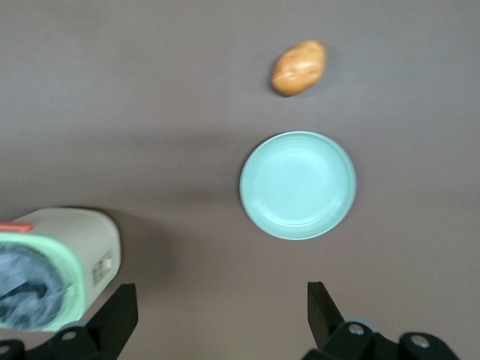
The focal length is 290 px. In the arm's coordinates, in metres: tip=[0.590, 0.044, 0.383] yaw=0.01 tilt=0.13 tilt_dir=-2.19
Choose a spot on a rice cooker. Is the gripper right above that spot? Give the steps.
Rice cooker: at (56, 265)
Where the gripper would land: (255, 161)
Offset right in the image ≈ -0.283 m
Offset up in the image ≈ -0.125 m
Image right, in the arm's axes = (cos(yaw), sin(yaw)) = (cos(0.01), sin(0.01)) = (1.000, 0.010)
Image up, in the arm's axes = (-sin(yaw), cos(yaw)) = (-0.010, 1.000)
Move = offset right × image right + offset up × image up = -0.283 × (1.000, 0.010) + (-0.125) × (-0.010, 1.000) = (-0.282, -0.128) m
Goal = tip + move = (0.590, 0.044) + (-0.282, -0.128) = (0.308, -0.084) m
Distance to move = √((-0.282)² + (-0.128)²) = 0.310 m
Lined up (within 0.02 m)? 0.310 ≥ 0.02, so no
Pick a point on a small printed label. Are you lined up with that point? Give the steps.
Small printed label: at (101, 267)
Where the gripper would land: (255, 161)
Offset right in the image ≈ -0.264 m
Offset up in the image ≈ -0.169 m
Image right, in the arm's axes = (cos(yaw), sin(yaw)) = (cos(0.01), sin(0.01)) = (1.000, 0.010)
Image up, in the arm's axes = (-sin(yaw), cos(yaw)) = (-0.010, 1.000)
Move = offset right × image right + offset up × image up = -0.264 × (1.000, 0.010) + (-0.169) × (-0.010, 1.000) = (-0.262, -0.172) m
Goal = tip + move = (0.590, 0.044) + (-0.262, -0.172) = (0.328, -0.128) m
Distance to move = √((-0.262)² + (-0.172)²) = 0.313 m
Lined up (within 0.02 m)? 0.313 ≥ 0.02, so no
